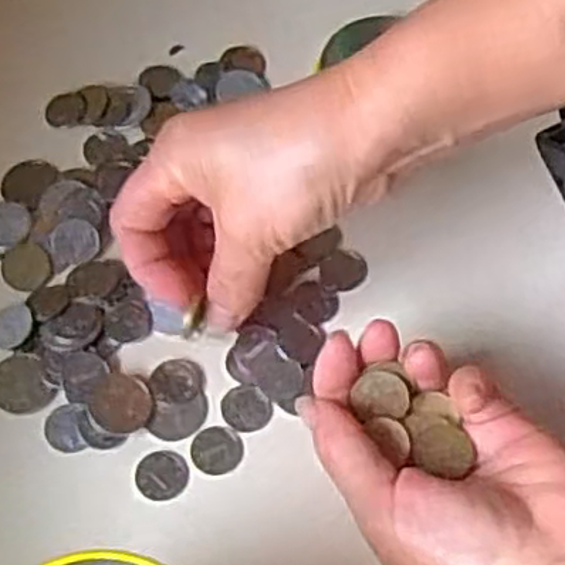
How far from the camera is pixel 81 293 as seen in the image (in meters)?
0.37

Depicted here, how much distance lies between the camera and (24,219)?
382 mm

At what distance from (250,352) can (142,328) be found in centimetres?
4.5

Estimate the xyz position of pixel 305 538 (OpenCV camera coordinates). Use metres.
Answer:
(0.009, 0.094, 0.335)

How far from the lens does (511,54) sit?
277 millimetres

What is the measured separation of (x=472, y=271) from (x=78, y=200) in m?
0.17

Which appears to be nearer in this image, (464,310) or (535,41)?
(535,41)

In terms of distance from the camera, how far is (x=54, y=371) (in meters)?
0.35

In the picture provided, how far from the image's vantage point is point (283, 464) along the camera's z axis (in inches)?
13.66

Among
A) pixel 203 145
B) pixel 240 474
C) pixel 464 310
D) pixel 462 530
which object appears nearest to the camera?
pixel 462 530

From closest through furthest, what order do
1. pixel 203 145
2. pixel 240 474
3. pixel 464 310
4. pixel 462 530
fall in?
pixel 462 530 < pixel 203 145 < pixel 240 474 < pixel 464 310

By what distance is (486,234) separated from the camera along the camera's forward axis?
389 mm

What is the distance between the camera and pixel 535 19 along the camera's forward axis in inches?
10.77

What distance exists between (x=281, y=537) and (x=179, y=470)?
0.05 metres

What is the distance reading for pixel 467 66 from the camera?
279 mm

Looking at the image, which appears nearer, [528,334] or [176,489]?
[176,489]

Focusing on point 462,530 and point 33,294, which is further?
point 33,294

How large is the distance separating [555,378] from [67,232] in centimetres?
20.5

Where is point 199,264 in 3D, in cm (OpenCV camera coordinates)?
(-3.2, -0.7, 35.6)

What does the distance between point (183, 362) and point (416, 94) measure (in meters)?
0.14

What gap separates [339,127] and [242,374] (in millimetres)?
117

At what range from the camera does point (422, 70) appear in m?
0.28

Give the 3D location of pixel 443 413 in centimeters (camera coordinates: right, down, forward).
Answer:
(5.7, 4.6, 32.5)
